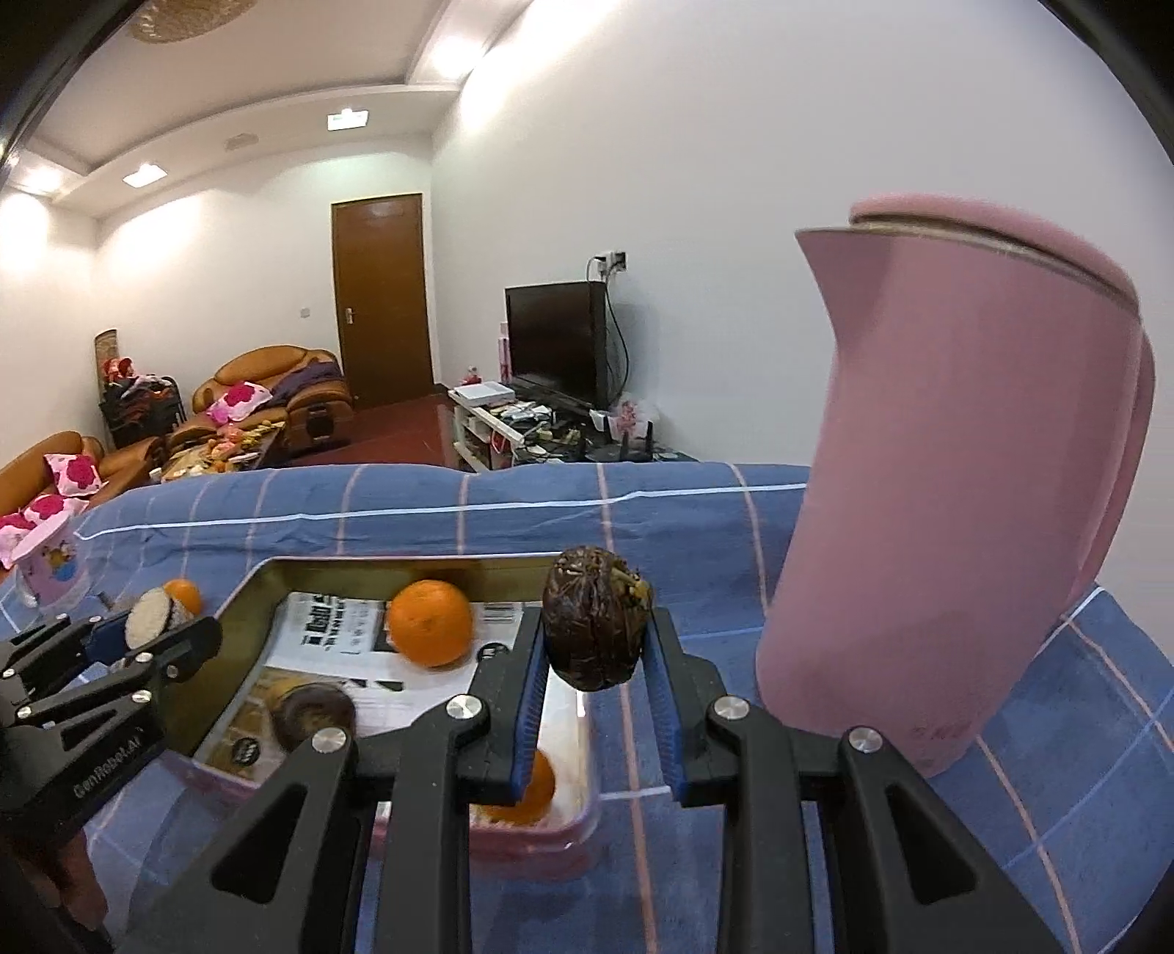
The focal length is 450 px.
Prompt: In a camera coordinate system whose z axis points into the scene, would the tall pink kettle sit at a higher z than the orange at <430, 614>?
A. no B. yes
Response: A

Prompt: One person says the dark wrinkled passion fruit at <596, 601> is left of the tall pink kettle in the camera view; another says right. Which word did the correct person use: left or right?
A. left B. right
Response: A

Prompt: Suppose I rotate this shot 90° clockwise to make it portrait. Will the tall pink kettle sit lower or higher in the frame than the dark wrinkled passion fruit at <596, 601>?
A. lower B. higher
Response: A

Prompt: If the camera's view of one object were obstructed by the other after lining them up, which would be doing the obstructing, the dark wrinkled passion fruit at <596, 601> or the orange at <430, 614>?
A. the orange B. the dark wrinkled passion fruit
Response: B

Prompt: If the items were numbered upward starting from the bottom of the picture, which of the tall pink kettle or the dark wrinkled passion fruit at <596, 601> gets the larger number?
A. the dark wrinkled passion fruit B. the tall pink kettle
Response: B

